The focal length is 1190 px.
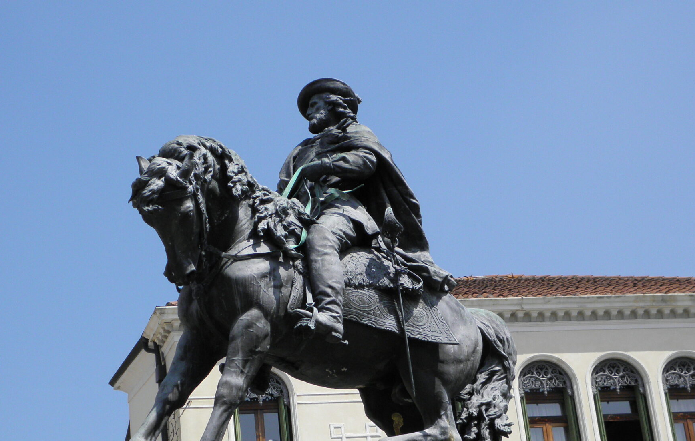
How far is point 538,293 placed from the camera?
86.4 feet

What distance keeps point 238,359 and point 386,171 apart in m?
1.62

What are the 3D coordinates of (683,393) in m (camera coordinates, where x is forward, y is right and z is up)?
(25.77, 7.19, -3.73)

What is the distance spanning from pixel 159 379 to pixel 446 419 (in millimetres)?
18050

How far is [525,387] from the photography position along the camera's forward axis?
25.1 m

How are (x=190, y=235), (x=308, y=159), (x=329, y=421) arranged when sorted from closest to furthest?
(x=190, y=235) → (x=308, y=159) → (x=329, y=421)

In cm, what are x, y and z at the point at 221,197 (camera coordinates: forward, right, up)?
(595, -63, 12)

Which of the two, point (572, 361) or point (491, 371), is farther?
point (572, 361)

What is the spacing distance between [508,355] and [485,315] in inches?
10.3

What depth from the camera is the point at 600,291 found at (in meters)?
26.6

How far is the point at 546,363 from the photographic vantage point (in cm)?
2539

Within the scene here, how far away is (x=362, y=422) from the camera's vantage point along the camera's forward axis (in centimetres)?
2378

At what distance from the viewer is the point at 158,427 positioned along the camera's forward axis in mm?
5620

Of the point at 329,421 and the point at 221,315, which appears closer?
the point at 221,315

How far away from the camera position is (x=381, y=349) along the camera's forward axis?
6.19m

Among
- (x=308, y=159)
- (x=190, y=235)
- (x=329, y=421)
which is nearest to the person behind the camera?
(x=190, y=235)

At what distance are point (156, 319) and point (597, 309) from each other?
9363mm

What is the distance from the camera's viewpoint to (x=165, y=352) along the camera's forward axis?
24.5 m

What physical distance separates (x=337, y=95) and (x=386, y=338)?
1593 mm

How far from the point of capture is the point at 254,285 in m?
5.72

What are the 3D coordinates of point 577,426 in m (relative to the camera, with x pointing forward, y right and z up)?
(25.02, 4.80, -4.31)

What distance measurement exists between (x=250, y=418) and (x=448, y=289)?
17.6 metres

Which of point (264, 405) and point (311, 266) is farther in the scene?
point (264, 405)
